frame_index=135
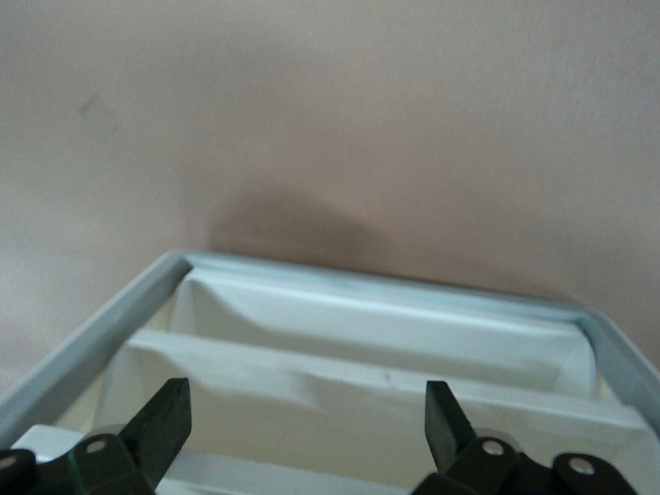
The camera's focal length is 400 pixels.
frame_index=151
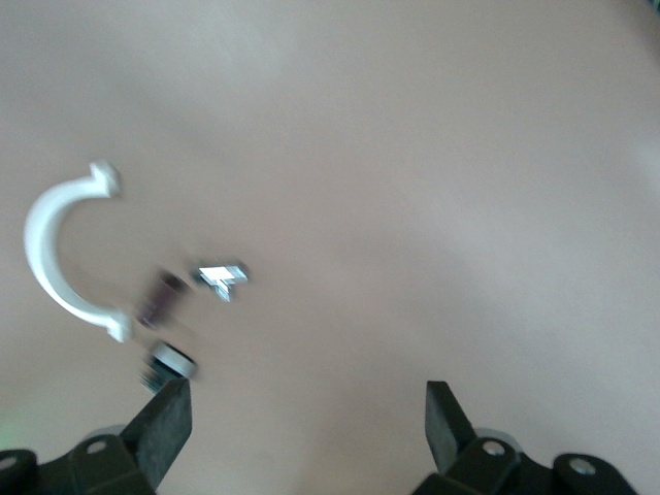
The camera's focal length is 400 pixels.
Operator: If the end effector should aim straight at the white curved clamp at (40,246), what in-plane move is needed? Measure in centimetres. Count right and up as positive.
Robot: [-31.8, 4.4]
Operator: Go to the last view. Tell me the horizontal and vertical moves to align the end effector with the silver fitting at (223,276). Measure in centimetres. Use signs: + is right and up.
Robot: [-11.4, 1.0]
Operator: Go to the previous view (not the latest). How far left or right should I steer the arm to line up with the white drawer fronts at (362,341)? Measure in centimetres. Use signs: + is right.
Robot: 2.9
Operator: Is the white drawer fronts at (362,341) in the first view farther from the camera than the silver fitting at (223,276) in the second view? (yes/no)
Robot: no
